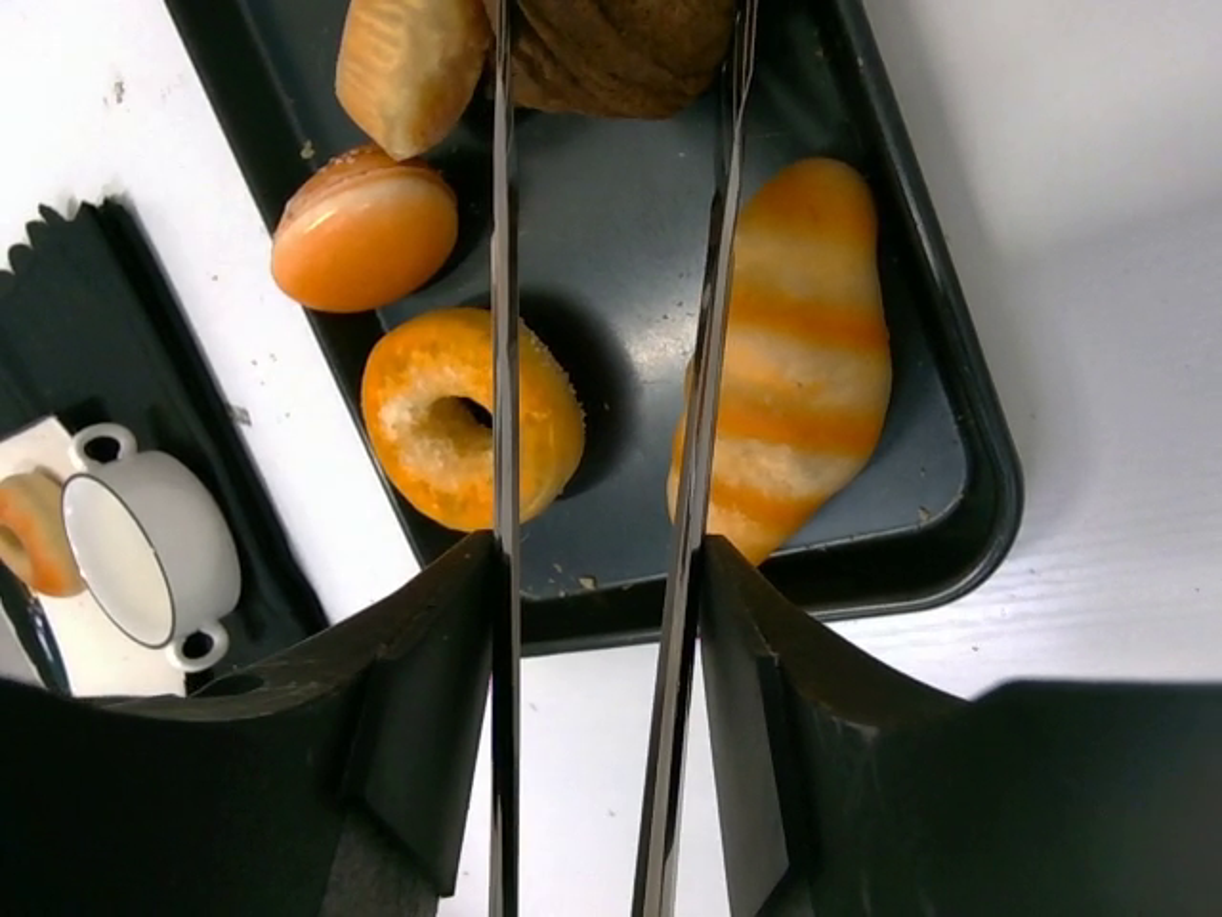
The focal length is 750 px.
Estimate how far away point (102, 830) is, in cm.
4.4
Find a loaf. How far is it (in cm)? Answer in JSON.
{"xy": [793, 365], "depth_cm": 20.3}
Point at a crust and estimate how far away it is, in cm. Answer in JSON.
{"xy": [411, 58], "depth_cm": 21.2}
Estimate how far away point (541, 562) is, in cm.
32.4
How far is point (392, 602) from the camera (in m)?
0.104
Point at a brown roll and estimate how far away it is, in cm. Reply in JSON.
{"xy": [621, 65], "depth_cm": 19.1}
